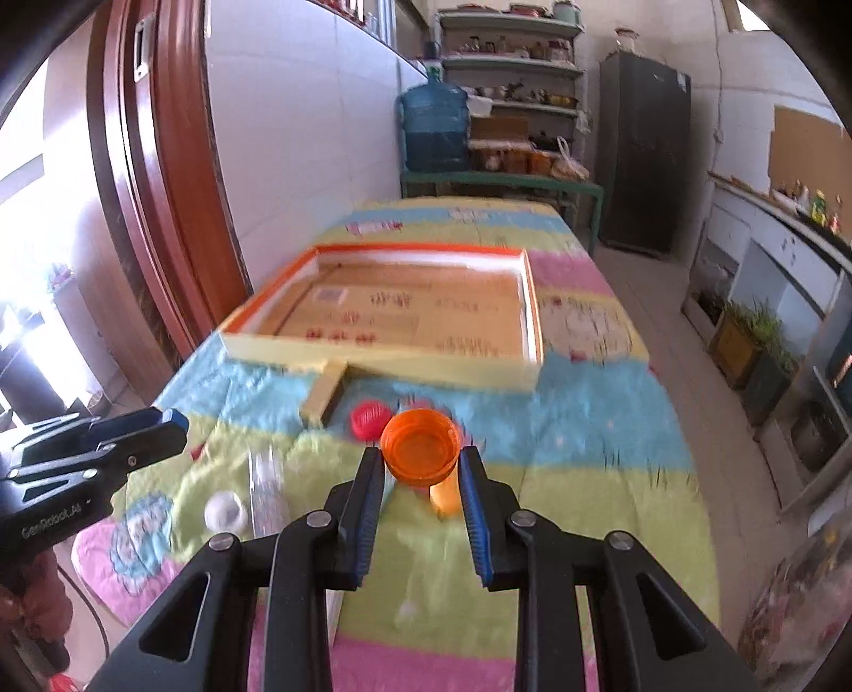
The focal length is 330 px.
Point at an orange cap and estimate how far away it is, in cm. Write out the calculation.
Position in the image: (421, 443)
Opposite edges: (402, 482), (437, 411)
Apparent size = sqrt((437 - 402)^2 + (482 - 411)^2) = 79 px
Actual size: about 3.0 cm
Depth = focal length * actual size / apparent size = 330 * 3.0 / 79 = 12.5 cm
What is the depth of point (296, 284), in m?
0.394
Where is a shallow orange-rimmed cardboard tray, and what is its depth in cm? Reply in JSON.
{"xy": [439, 313], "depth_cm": 33.1}
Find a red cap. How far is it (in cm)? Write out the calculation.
Position in the image: (368, 419)
Opposite edges: (357, 439), (379, 401)
Apparent size = sqrt((379 - 357)^2 + (439 - 401)^2) = 44 px
Actual size: about 3.2 cm
Depth = focal length * actual size / apparent size = 330 * 3.2 / 44 = 24.0 cm
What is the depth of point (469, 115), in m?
1.011
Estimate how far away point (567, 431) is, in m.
0.221
